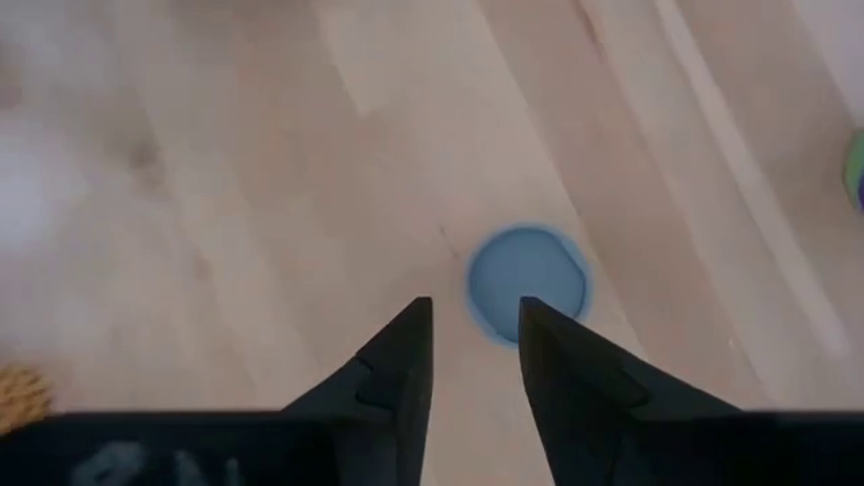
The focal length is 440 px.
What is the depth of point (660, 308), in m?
0.240
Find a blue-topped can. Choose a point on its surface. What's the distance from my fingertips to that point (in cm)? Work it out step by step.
Where the fingertips would meet: at (474, 314), depth: about 10.9 cm
Blue-topped can: at (528, 281), depth: about 22.9 cm
Forward = object depth - fingertip depth = 22.9 - 10.9 = 12.0 cm
Right of the fingertips: about 4.0 cm
Down from the fingertips: about 0.3 cm
Straight-line distance = sqrt(forward^2 + right^2 + down^2) = sqrt(12.0^2 + 4.0^2 + 0.3^2) = 12.7 cm
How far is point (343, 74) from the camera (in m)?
0.277
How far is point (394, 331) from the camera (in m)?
0.082
